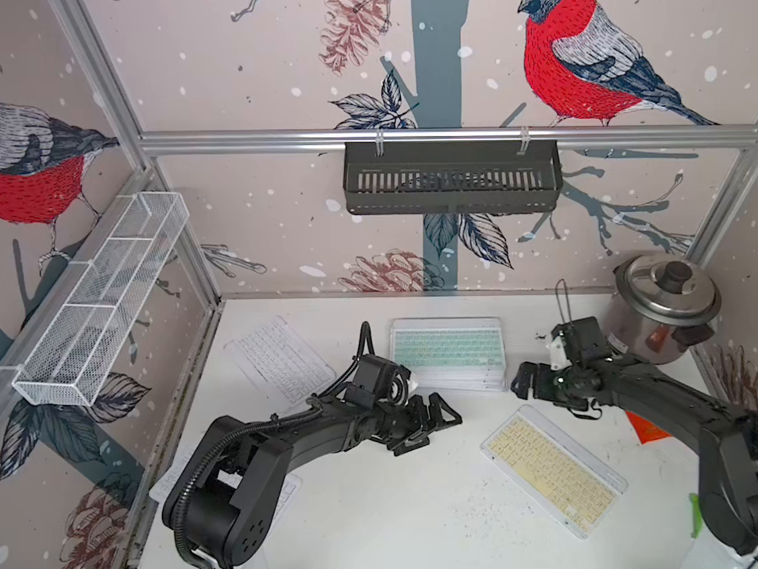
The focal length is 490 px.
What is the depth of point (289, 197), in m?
1.072
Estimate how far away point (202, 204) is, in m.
1.081
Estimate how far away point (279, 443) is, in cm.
52.5
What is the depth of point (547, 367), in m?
0.874
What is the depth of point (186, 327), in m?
1.187
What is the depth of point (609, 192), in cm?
107.0
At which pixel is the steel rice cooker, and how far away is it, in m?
(664, 292), 0.966 m
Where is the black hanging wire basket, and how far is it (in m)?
(424, 183), 1.067 m
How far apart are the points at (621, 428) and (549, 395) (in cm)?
24.0
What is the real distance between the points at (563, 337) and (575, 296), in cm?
47.0
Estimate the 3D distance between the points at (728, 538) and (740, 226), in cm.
78.9
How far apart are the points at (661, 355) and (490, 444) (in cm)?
43.7
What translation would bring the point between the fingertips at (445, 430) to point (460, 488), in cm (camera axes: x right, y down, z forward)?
2.8, 10.9, 0.6
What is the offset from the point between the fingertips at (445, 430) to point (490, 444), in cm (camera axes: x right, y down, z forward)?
9.1, 3.9, 6.2
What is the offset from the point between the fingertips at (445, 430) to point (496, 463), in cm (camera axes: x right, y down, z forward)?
10.1, 7.1, 3.8
